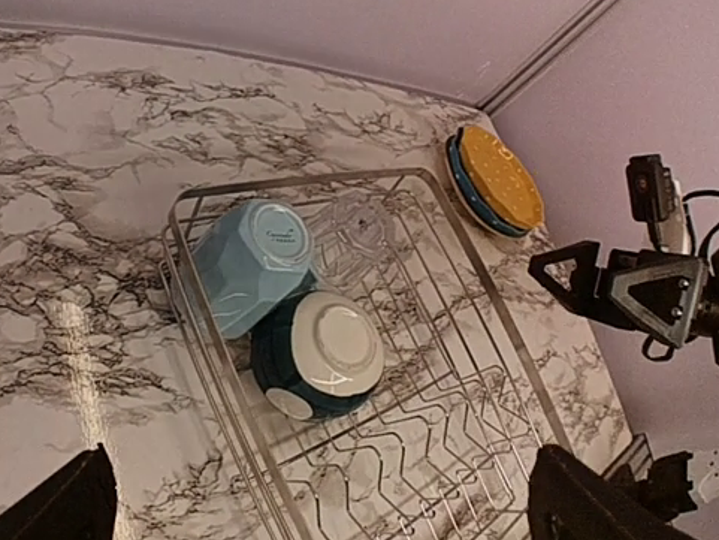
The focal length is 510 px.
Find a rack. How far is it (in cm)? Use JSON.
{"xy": [414, 480], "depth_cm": 45.7}
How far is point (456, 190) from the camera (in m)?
0.72
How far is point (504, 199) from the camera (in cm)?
73.3
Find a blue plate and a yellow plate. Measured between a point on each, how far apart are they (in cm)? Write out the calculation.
Blue plate: at (471, 196), depth ≈ 70.5 cm
Yellow plate: at (491, 154), depth ≈ 79.0 cm
Offset across the image ≈ 9.6 cm
Depth offset = 79.0 - 70.5 = 8.5 cm
Total distance = sqrt(offset across the image^2 + depth offset^2) = sqrt(9.6^2 + 8.5^2) = 12.8 cm
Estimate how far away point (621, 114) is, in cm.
79.4
